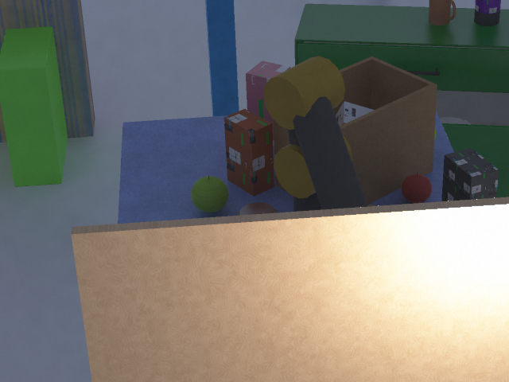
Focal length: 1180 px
Query: Let me know the depth of the spot at pixel column 17, row 281.
A: 1.75 meters
B: 17.56 meters
C: 3.78 meters
D: 8.15 meters
Result: C: 3.78 meters
Query: Please tell me the depth of the box at column 249, row 152 as seen from the camera.
A: 5.43 meters
B: 2.56 meters
Result: B: 2.56 meters
Query: Could you estimate how far the spot at pixel column 6, row 77 is from the camera?
A: 2.81 meters
B: 4.04 meters
C: 5.83 meters
D: 1.95 meters
Result: B: 4.04 meters
Query: The spot at pixel column 261, row 177 is how far from the camera?
A: 2.61 meters
B: 1.59 meters
C: 0.97 meters
D: 4.26 meters
Result: A: 2.61 meters
Query: Say the depth of the spot at pixel column 346, row 98.
A: 2.68 meters
B: 1.78 meters
C: 4.03 meters
D: 1.18 meters
Result: A: 2.68 meters
Query: The box at column 249, row 152 and the spot at pixel column 346, row 98: distance?
A: 0.46 meters
B: 0.17 meters
C: 0.10 meters
D: 0.28 meters
Result: D: 0.28 meters
Query: Could you estimate how far the spot at pixel column 110, row 255 is from the camera?
A: 1.78 meters
B: 3.32 meters
C: 0.95 meters
D: 6.18 meters
Result: A: 1.78 meters
Query: Measure how far the spot at pixel column 17, row 281 and the spot at pixel column 346, row 365 are from each other.
A: 2.07 meters
B: 4.08 meters
C: 8.06 meters
Result: A: 2.07 meters
